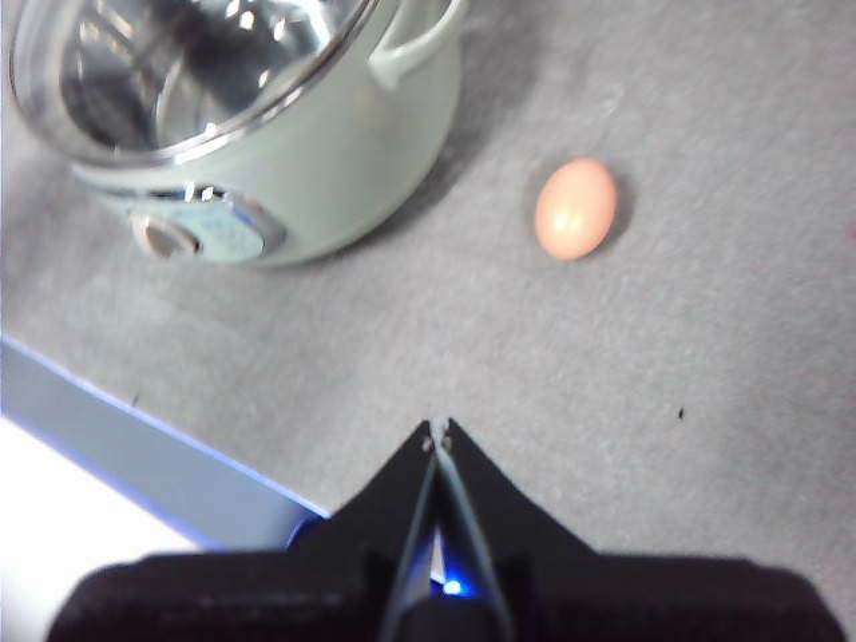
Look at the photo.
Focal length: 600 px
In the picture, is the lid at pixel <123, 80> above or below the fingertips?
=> In the picture, the lid at pixel <123, 80> is above the fingertips.
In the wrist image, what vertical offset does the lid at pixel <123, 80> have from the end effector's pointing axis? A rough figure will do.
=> In the end effector frame, the vertical misalignment between the approach axis and the lid at pixel <123, 80> is 7 cm up.
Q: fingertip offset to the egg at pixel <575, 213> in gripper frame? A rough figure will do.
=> The three-part move needed to put the fingertips on the egg at pixel <575, 213> is 8 cm to the right, 1 cm up and 22 cm forward.
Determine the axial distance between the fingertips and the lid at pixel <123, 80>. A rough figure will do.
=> For the fingertips to be even with the lid at pixel <123, 80>, the arm must advance 31 cm.
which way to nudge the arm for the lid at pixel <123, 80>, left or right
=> Measured against the claw, the lid at pixel <123, 80> lies left.
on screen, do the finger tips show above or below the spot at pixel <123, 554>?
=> In the frame, the finger tips are above the spot at pixel <123, 554>.
